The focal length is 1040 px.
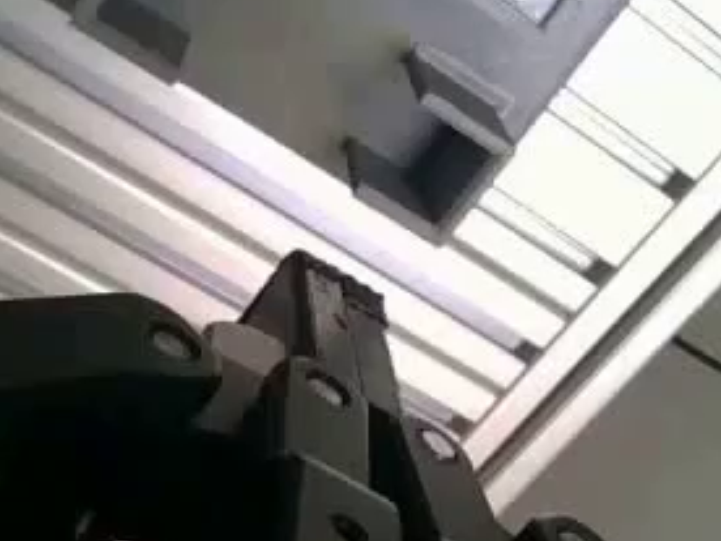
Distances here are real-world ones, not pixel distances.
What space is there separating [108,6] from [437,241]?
0.386 ft

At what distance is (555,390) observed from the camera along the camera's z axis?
0.405 m

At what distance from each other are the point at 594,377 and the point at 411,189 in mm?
115

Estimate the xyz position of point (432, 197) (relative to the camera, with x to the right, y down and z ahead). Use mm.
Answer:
(22, -22, 326)

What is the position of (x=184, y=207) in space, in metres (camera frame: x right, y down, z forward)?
(-0.061, -0.021, 0.352)

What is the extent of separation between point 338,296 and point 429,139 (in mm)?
202

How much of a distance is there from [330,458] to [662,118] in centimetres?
28.1

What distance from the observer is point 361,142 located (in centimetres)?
34.2

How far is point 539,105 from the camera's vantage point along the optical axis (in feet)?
1.115

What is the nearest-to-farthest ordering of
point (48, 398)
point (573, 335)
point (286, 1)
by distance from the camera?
point (48, 398) → point (286, 1) → point (573, 335)

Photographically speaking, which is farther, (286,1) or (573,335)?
(573,335)

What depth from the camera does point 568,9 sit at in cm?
31.8

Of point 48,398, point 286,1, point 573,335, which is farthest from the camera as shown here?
point 573,335

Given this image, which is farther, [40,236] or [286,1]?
[40,236]

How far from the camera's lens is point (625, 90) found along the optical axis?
347 millimetres

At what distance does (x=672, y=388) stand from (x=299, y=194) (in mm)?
1186

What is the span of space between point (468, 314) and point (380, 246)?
0.146 feet

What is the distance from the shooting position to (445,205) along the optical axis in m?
0.318

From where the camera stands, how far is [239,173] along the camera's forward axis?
35.0 cm

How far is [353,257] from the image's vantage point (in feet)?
1.203

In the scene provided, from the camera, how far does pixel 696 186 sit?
36.5cm

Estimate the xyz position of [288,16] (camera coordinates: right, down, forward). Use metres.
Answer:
(-0.022, -0.077, 0.321)
